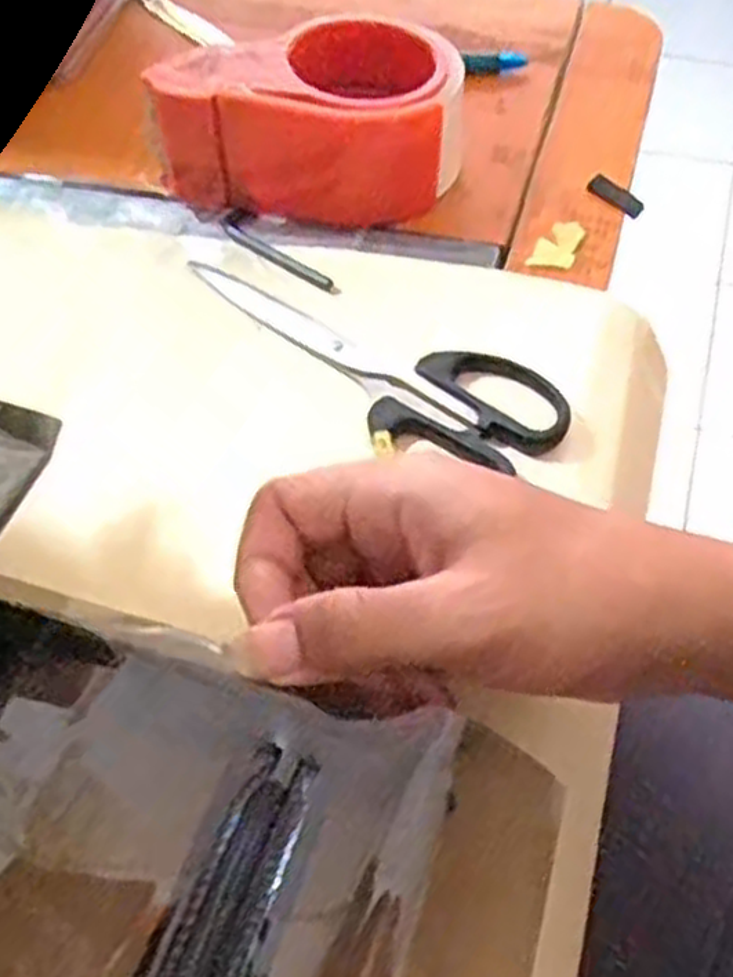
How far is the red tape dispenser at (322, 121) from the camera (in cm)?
47.1
